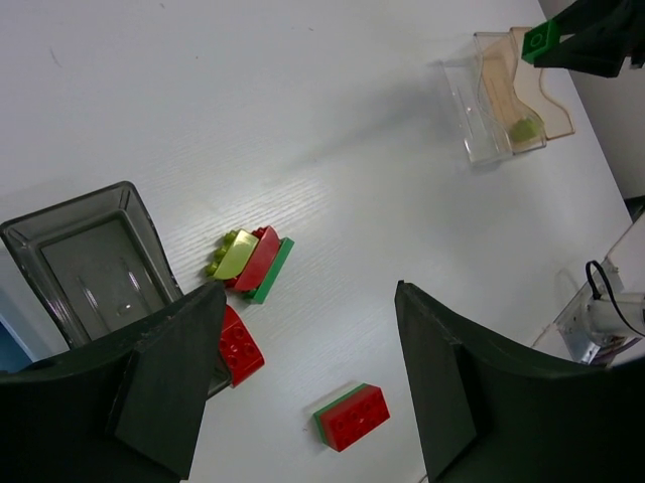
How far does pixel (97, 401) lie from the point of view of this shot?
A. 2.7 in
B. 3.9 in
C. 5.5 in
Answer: A. 2.7 in
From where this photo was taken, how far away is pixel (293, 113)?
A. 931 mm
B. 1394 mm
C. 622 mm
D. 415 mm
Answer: D. 415 mm
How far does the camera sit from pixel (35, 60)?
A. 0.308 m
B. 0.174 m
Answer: A. 0.308 m
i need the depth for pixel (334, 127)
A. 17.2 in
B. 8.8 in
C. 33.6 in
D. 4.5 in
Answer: A. 17.2 in
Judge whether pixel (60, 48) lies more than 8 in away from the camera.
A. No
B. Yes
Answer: B. Yes
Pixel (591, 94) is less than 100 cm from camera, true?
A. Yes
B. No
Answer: A. Yes
